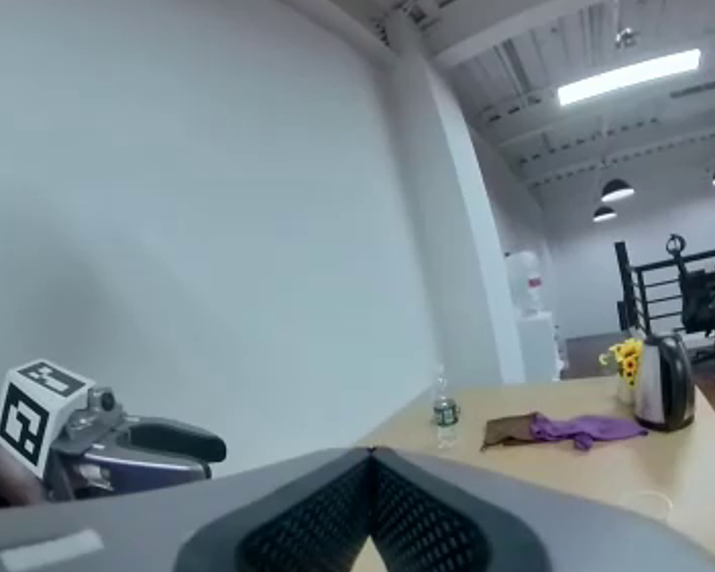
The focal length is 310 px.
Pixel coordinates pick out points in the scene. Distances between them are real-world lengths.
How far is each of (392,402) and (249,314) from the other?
25.96 inches

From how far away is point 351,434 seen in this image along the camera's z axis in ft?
3.109

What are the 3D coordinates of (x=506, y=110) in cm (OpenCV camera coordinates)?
(163.1, -198.0, 297.0)

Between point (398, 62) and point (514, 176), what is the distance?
3315 millimetres

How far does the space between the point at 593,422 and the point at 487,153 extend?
11.095ft

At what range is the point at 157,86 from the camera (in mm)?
677

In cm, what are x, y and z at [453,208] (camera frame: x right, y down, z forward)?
(48.7, -40.1, 151.0)

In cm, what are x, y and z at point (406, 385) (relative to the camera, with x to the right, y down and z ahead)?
(20.1, 41.4, 122.1)

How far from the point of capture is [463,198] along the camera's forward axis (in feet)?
4.854

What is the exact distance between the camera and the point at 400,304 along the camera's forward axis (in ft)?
4.276

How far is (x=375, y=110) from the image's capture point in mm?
1502

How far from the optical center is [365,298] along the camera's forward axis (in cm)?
114.6

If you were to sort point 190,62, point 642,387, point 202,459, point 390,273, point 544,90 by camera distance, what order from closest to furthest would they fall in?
point 202,459 → point 642,387 → point 190,62 → point 390,273 → point 544,90

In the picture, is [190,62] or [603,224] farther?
[603,224]

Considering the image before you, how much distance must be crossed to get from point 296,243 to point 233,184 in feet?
0.842

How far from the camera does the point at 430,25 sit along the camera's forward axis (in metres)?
1.690

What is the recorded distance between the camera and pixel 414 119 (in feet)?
5.217

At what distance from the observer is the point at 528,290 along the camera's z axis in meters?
1.951

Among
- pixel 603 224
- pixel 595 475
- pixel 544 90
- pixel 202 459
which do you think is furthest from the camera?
pixel 603 224

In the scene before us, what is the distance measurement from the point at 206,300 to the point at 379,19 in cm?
204.8

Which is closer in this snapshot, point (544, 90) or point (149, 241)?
point (149, 241)

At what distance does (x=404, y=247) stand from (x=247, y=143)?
32.22 inches

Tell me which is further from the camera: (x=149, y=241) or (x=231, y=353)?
(x=231, y=353)
